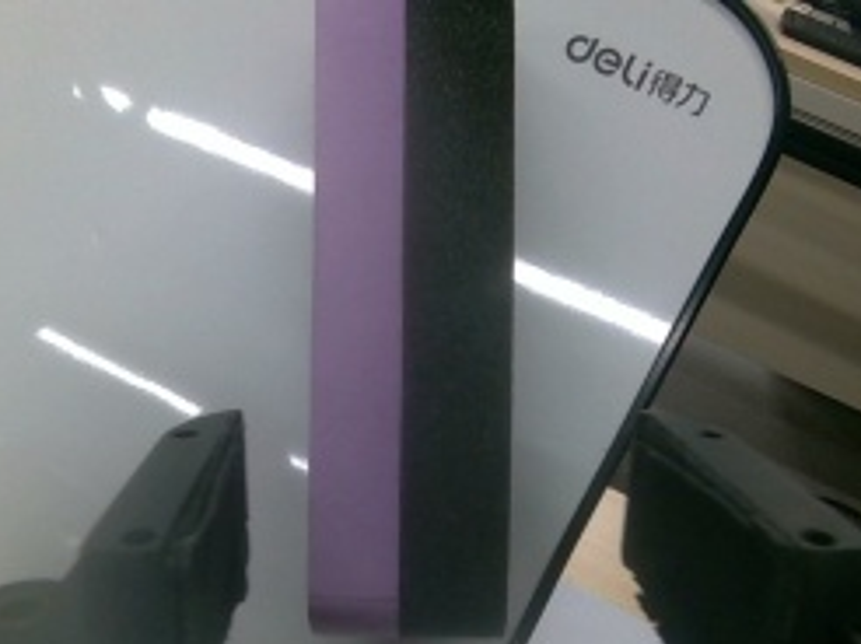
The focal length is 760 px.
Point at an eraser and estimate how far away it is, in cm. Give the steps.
Pixel: (411, 316)
Opposite edges: (311, 316), (507, 319)
Size in pixels = sqrt((507 - 311)**2 + (319 - 316)**2) = 196 px
True size ~ 2.7 cm
Depth = focal length * true size / size in pixels = 760 * 2.7 / 196 = 10.5 cm
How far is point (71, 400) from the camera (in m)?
0.160
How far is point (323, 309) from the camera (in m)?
0.108
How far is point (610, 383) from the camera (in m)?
0.146
